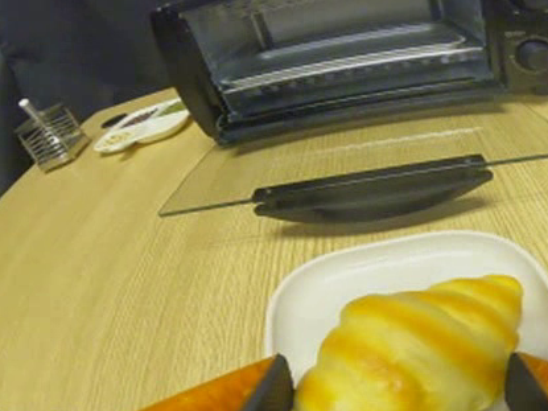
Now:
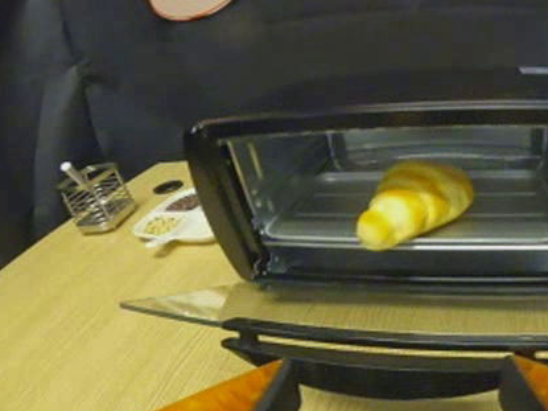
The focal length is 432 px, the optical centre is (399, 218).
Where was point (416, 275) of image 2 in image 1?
[353, 96]
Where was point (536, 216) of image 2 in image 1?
[442, 41]
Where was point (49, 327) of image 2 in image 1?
[34, 241]
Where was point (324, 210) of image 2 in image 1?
[267, 69]
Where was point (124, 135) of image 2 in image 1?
[54, 105]
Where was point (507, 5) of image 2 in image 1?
out of view
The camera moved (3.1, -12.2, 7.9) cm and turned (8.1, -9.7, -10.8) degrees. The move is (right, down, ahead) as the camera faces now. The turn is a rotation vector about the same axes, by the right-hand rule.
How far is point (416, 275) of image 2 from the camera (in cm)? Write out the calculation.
Same point in image 1: (353, 96)
Lens distortion: too large to triangulate
Depth ≈ 34.3 cm
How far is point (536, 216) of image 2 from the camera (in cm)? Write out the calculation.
Same point in image 1: (442, 41)
Lens distortion: too large to triangulate
Depth ≈ 34.7 cm
